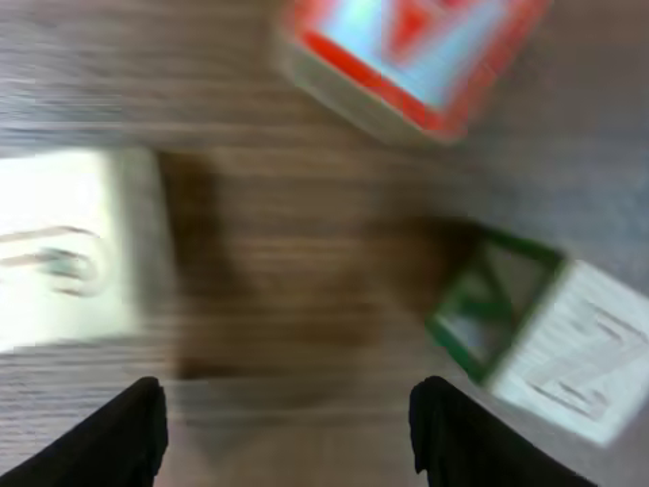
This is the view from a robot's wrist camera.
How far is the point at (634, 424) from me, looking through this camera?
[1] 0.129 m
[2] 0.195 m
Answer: [1] 0.129 m
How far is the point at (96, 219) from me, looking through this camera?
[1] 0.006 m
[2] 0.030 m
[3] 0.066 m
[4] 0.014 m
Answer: [3] 0.066 m
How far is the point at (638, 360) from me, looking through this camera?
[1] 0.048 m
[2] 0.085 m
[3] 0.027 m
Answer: [2] 0.085 m
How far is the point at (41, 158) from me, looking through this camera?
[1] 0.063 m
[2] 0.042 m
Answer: [1] 0.063 m
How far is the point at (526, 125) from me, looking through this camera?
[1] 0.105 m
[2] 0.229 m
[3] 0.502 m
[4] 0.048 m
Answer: [1] 0.105 m
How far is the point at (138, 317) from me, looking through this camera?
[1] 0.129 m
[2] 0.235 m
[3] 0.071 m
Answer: [3] 0.071 m
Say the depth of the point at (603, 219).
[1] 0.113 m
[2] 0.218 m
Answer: [1] 0.113 m
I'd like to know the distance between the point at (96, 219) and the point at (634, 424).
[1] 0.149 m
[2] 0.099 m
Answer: [1] 0.149 m
